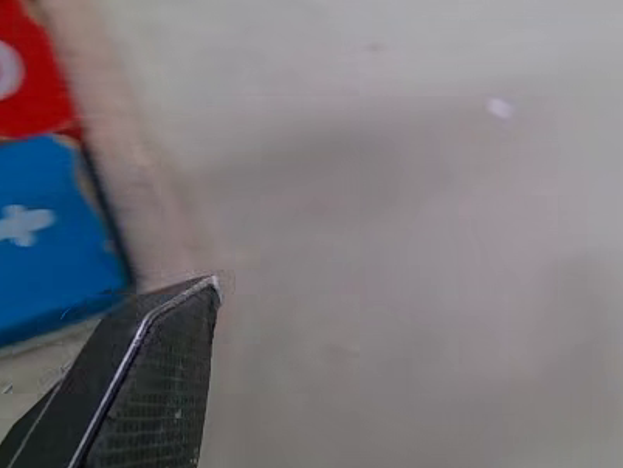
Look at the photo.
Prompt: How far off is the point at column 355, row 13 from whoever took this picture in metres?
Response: about 0.153 m

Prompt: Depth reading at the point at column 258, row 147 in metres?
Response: about 0.130 m

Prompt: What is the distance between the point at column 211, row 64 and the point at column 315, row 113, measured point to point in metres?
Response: about 0.025 m

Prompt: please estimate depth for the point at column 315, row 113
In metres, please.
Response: about 0.137 m

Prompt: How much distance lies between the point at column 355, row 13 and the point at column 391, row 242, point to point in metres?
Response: about 0.063 m

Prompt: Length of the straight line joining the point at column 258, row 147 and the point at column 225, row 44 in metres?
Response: about 0.028 m

